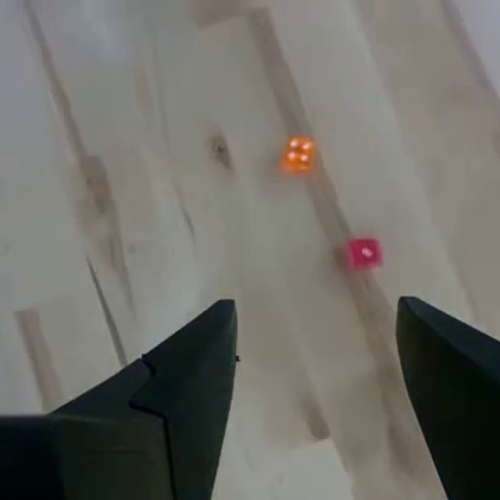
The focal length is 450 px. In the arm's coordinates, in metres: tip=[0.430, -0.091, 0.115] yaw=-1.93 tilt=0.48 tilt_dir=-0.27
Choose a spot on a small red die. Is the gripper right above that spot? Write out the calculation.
Small red die: pixel (364, 247)
Where the gripper would land: (316, 313)
Error right in the picture ≈ 0.024 m
Error up in the picture ≈ 0.031 m
Picture right, in the arm's axes = (cos(yaw), sin(yaw)) = (cos(-1.93), sin(-1.93)) = (-0.352, -0.936)
Picture up, in the arm's axes = (-sin(yaw), cos(yaw)) = (0.936, -0.352)
Move = error right · picture right + error up · picture up = 0.024 · (-0.352, -0.936) + 0.031 · (0.936, -0.352) = (0.021, -0.033) m
Target = tip + move = (0.430, -0.091) + (0.021, -0.033) = (0.451, -0.124) m
Distance to move = √(0.021² + (-0.033)²) = 0.039 m
Lined up (within 0.02 m)? 0.039 ≥ 0.02, so no
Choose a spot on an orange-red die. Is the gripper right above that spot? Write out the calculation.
Orange-red die: pixel (300, 152)
Where the gripper would land: (316, 313)
Error right in the picture ≈ -0.007 m
Error up in the picture ≈ 0.079 m
Picture right, in the arm's axes = (cos(yaw), sin(yaw)) = (cos(-1.93), sin(-1.93)) = (-0.352, -0.936)
Picture up, in the arm's axes = (-sin(yaw), cos(yaw)) = (0.936, -0.352)
Move = error right · picture right + error up · picture up = -0.007 · (-0.352, -0.936) + 0.079 · (0.936, -0.352) = (0.076, -0.021) m
Target = tip + move = (0.430, -0.091) + (0.076, -0.021) = (0.506, -0.112) m
Distance to move = √(0.076² + (-0.021)²) = 0.079 m
Lined up (within 0.02 m)? 0.079 ≥ 0.02, so no
